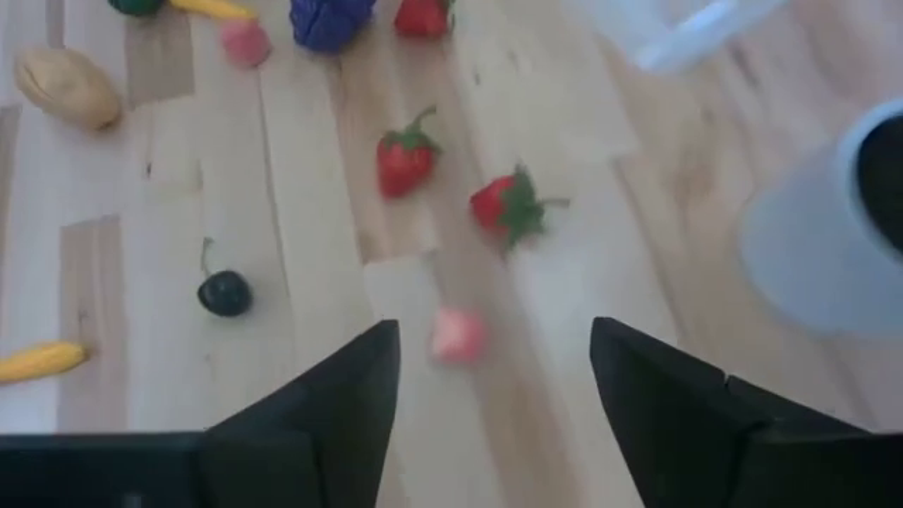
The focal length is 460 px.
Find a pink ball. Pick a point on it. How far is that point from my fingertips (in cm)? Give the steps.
Where the fingertips would meet: at (497, 335), depth ≈ 10.9 cm
Pink ball: at (243, 35), depth ≈ 29.0 cm
Forward = object depth - fingertip depth = 29.0 - 10.9 = 18.1 cm
Right of the fingertips ≈ -14.4 cm
Down from the fingertips ≈ -15.9 cm
Total distance = √(forward² + right² + down²) = √(18.1² + (-14.4)² + (-15.9)²) = 28.1 cm
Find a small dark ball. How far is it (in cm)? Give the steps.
Pixel: (223, 291)
Edge pixels: (209, 277), (244, 312)
Size in the image = √((244 - 209)² + (312 - 277)²) = 49 px
Real size ≈ 2.6 cm
Distance = focal length × real size / size in the image = 460 × 2.6 / 49 = 24.4 cm
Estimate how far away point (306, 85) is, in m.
0.299
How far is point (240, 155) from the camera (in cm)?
28.7
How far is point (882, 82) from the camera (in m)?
0.276
